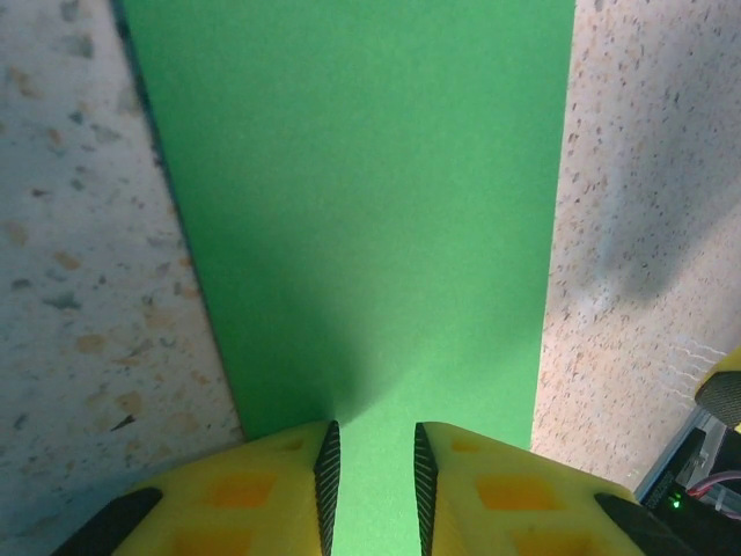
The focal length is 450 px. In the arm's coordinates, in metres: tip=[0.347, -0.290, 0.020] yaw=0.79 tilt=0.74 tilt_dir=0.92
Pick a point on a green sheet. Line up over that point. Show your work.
Green sheet: at (361, 147)
Spot straight below the gripper: (354, 425)
Error right in the image ≈ 0.002 m
Error up in the image ≈ 0.059 m
Image right, in the arm's axes = (cos(yaw), sin(yaw)) = (cos(0.79), sin(0.79)) = (0.704, 0.710)
Image up, in the arm's axes = (-sin(yaw), cos(yaw)) = (-0.710, 0.704)
Move = error right * image right + error up * image up = 0.002 * (0.704, 0.710) + 0.059 * (-0.710, 0.704) = (-0.040, 0.043) m
New position = tip + move = (0.347, -0.290) + (-0.040, 0.043) = (0.307, -0.247) m
Distance to move = sqrt((-0.040)^2 + 0.043^2) = 0.059 m
Lined up before moving (within 0.02 m)? 0.059 >= 0.02, so no
